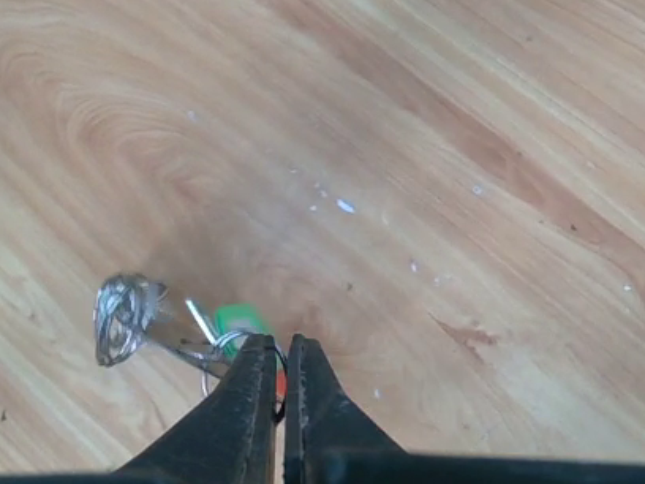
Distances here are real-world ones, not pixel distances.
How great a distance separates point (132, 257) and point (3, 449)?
0.109 meters

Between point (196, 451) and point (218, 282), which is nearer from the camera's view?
point (196, 451)

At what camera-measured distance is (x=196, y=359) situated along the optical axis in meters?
0.291

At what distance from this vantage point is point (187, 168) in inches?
11.74

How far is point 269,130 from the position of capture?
29.4 cm

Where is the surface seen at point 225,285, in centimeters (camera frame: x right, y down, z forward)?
(-4.2, 1.9, 29.2)

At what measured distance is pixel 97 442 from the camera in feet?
0.965

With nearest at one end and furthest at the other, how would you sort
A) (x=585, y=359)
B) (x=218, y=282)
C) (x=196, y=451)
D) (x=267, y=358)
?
(x=196, y=451) → (x=267, y=358) → (x=585, y=359) → (x=218, y=282)

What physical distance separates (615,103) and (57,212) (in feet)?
0.794

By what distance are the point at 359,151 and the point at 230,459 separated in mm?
220

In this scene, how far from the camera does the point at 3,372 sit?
0.994 ft

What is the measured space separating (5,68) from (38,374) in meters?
0.144

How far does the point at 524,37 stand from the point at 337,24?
0.251 ft

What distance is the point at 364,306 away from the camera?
0.283m

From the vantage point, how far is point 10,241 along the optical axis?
0.308 meters

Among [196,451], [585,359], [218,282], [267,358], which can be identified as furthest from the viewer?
[218,282]

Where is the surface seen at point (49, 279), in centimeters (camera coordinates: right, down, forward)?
(-12.5, 1.7, 30.3)

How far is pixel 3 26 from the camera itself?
0.317 m

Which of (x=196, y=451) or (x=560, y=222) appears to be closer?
(x=196, y=451)

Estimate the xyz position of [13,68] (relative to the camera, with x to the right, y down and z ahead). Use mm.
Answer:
(-146, -82, 314)

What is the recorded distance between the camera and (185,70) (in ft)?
0.990

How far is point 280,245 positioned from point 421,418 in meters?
0.092

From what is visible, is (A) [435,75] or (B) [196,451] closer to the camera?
(B) [196,451]
